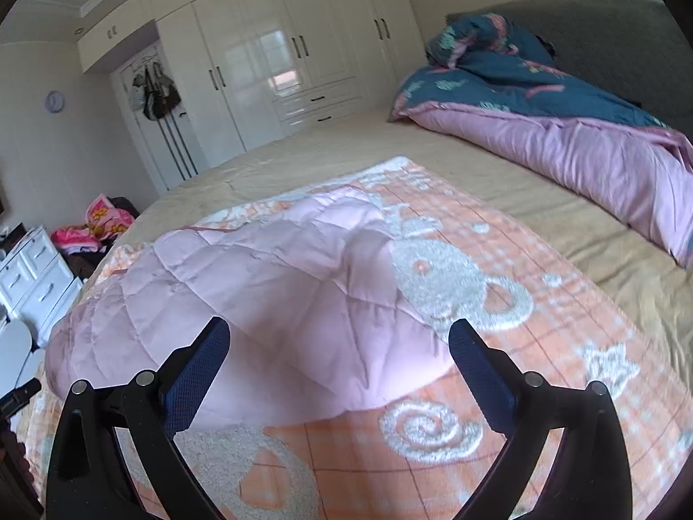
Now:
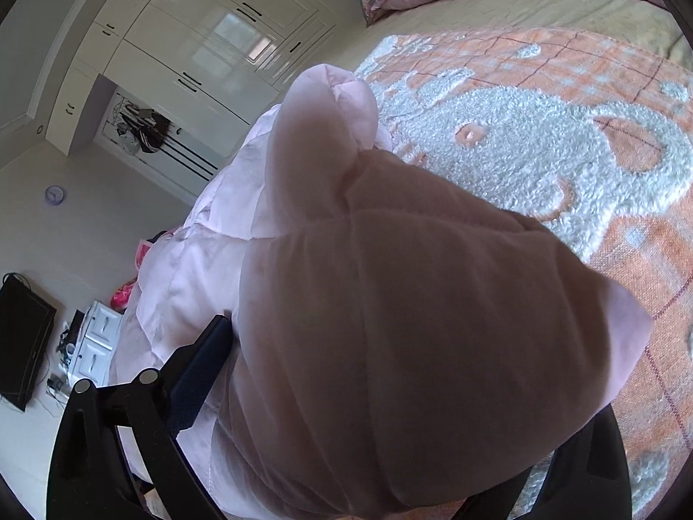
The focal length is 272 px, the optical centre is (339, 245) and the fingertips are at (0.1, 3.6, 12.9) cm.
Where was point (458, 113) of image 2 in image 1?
[420, 250]
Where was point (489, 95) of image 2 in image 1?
[442, 248]
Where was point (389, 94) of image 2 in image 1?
[385, 212]
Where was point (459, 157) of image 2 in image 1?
[410, 277]
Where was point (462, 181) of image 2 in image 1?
[407, 290]
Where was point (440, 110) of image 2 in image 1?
[411, 243]
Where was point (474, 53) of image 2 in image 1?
[450, 212]
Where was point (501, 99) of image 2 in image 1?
[447, 253]
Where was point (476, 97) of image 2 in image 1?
[434, 245]
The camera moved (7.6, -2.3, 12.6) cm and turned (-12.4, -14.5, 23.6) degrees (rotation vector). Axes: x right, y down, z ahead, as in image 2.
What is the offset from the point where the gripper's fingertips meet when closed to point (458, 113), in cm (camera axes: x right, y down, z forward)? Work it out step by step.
Same point in image 1: (420, 250)
Lens distortion: too large to triangulate
Depth by eye ≈ 16.9 cm
Right of the camera ≈ 8.7 cm
Down from the camera ≈ -9.7 cm
From the fingertips = (right, down, depth) − fingertips = (8.7, -9.7, 16.9) − (0.1, 3.6, 12.9) = (8.6, -13.3, 4.0) cm
Would the fingertips close on that exact spot? no
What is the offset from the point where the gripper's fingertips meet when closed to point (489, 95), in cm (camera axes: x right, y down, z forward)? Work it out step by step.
Same point in image 1: (442, 248)
Lens distortion: too large to triangulate
Depth by eye ≈ 15.2 cm
Right of the camera ≈ 10.7 cm
Down from the camera ≈ -10.8 cm
From the fingertips = (right, down, depth) − fingertips = (10.7, -10.8, 15.2) − (0.1, 3.6, 12.9) = (10.6, -14.4, 2.3) cm
Would the fingertips close on that exact spot? no
